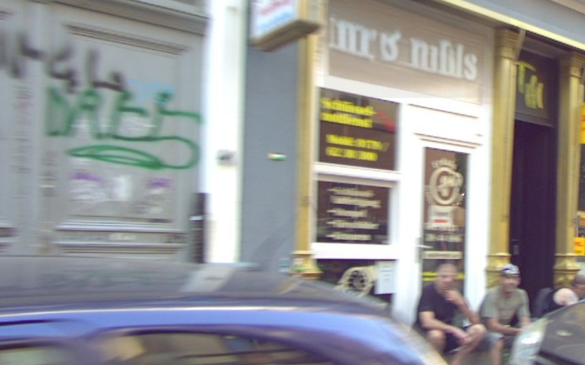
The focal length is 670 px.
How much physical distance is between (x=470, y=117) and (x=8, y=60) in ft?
13.7

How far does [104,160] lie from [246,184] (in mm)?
1001

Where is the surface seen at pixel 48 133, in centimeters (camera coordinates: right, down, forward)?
(-159, -30, 489)

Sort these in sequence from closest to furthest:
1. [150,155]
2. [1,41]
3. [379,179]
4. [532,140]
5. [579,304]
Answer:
[579,304], [1,41], [150,155], [379,179], [532,140]

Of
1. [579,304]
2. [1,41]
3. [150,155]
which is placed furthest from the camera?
[150,155]

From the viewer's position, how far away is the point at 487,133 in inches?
271

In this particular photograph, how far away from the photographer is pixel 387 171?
624 cm

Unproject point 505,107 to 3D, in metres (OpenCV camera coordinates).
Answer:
(2.21, -0.76, 6.76)

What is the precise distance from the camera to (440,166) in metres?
7.42

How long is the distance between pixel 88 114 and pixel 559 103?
5017 millimetres

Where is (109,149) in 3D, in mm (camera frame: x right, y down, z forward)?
(-1252, -209, 5050)

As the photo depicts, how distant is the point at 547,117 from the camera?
745 centimetres

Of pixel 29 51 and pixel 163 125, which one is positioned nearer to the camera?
pixel 29 51

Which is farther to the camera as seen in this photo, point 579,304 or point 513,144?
point 513,144

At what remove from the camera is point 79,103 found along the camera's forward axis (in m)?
5.00

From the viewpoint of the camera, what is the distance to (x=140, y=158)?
5157 mm

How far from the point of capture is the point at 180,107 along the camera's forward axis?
5323 millimetres

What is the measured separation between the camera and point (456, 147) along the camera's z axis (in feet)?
22.0

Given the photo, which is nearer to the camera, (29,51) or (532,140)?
(29,51)

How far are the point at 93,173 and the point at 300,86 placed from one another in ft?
5.57

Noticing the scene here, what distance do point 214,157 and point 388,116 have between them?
6.12 feet

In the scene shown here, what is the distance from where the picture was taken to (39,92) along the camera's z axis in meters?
4.86

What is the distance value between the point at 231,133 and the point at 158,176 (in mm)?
616
